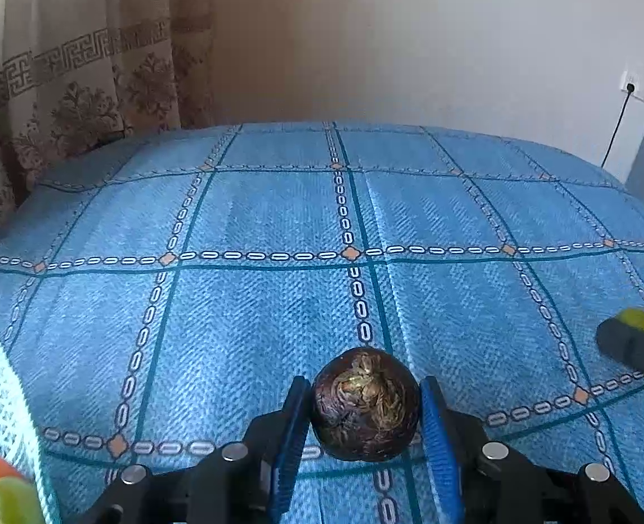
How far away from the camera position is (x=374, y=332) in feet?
0.61

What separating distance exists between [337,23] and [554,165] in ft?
2.57

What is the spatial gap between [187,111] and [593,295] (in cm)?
104.6

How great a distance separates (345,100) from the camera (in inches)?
39.34

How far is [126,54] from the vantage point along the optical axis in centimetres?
46.8

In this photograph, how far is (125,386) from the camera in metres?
0.15

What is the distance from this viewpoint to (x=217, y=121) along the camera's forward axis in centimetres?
102.1

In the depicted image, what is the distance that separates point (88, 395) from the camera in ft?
0.47

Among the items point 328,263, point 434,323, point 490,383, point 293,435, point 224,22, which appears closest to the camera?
point 293,435

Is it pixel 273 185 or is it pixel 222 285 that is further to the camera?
pixel 273 185

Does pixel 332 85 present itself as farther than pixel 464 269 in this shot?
Yes

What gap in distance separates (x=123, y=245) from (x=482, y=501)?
0.864 ft

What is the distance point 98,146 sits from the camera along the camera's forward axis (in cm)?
42.8

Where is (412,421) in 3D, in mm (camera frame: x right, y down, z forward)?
(29, 53, 103)

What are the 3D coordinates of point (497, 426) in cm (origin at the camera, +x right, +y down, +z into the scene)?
(8.5, 7.9, 14.0)

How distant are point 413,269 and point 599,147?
4.566 ft

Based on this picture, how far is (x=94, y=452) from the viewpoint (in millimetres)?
122
